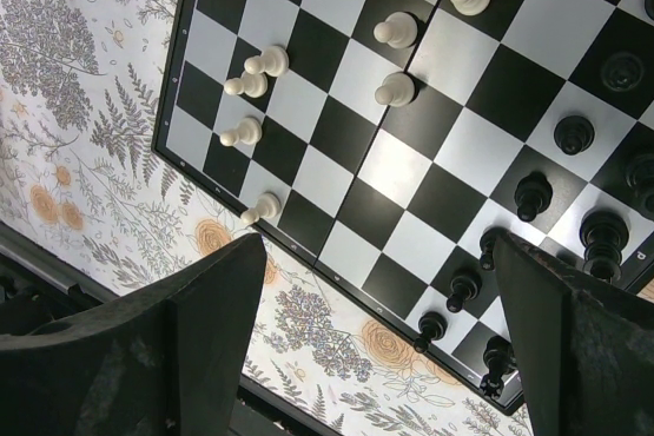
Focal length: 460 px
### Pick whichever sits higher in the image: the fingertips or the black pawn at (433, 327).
The fingertips.

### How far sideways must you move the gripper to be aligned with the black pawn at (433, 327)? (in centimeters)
3.0 cm to the right.

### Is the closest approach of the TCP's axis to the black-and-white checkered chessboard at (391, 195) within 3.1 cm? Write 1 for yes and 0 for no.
0

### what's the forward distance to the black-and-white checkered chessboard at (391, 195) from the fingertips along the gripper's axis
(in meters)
About 0.071 m.

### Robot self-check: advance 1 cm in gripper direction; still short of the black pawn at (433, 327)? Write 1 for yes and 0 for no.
1

